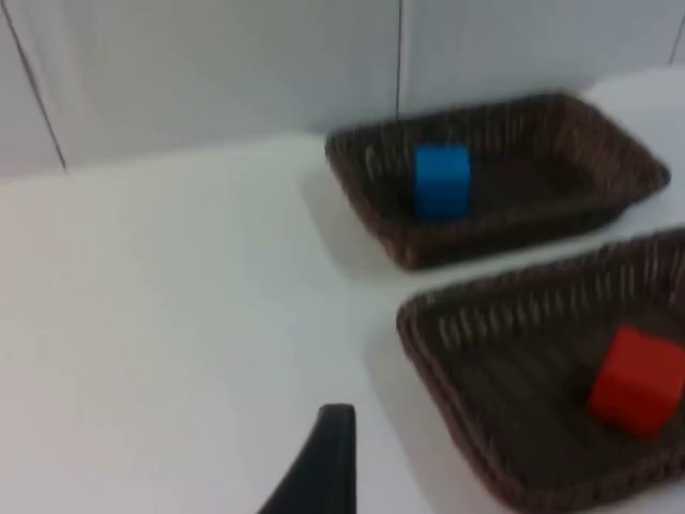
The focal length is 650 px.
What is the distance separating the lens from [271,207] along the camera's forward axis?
0.68m

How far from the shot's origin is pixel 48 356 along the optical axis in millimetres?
533

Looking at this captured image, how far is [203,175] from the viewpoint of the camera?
0.73 m

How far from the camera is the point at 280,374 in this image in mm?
516

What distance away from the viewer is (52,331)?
1.815 ft

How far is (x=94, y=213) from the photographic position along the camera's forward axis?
0.68 m

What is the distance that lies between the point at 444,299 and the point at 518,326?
0.07 m

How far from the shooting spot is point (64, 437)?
475 mm

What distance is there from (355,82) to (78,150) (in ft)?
1.05

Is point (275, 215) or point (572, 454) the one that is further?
point (275, 215)

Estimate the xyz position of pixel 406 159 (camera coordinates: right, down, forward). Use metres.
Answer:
(0.062, -0.116, 0.690)

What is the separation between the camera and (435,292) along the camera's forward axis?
0.50 meters

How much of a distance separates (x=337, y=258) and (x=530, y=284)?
186 mm

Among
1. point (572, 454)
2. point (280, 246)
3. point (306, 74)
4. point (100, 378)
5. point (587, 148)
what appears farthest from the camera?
point (306, 74)

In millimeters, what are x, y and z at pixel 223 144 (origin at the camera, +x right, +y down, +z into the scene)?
(-146, -147, 774)

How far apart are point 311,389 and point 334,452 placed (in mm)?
417

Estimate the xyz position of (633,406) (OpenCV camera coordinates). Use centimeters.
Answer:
(19.2, 9.2, 44.4)

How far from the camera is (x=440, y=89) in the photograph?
0.82 m

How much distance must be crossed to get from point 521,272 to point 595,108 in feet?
0.89

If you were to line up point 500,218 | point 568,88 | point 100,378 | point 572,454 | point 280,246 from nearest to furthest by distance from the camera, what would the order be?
1. point 572,454
2. point 100,378
3. point 500,218
4. point 280,246
5. point 568,88

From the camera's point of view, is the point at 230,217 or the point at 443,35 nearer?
the point at 230,217

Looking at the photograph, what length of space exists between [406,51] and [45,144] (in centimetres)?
41.3

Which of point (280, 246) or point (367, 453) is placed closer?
point (367, 453)
